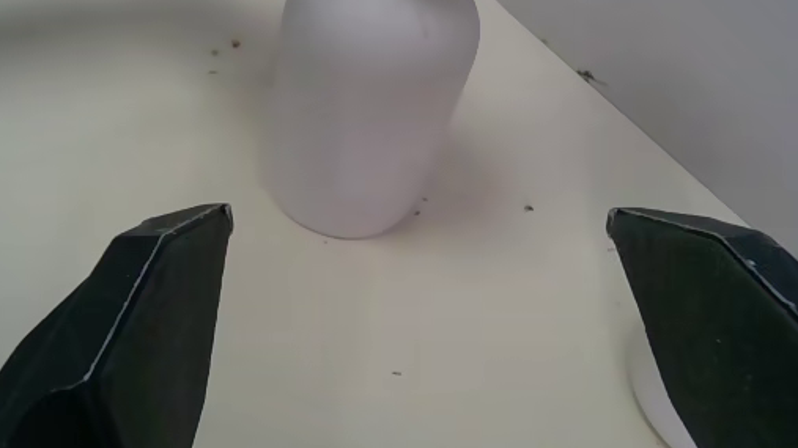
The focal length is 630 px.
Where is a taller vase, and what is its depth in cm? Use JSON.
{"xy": [378, 41], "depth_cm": 21.8}
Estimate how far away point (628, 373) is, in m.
0.274
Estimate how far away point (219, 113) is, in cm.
32.9
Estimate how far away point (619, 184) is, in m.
0.383
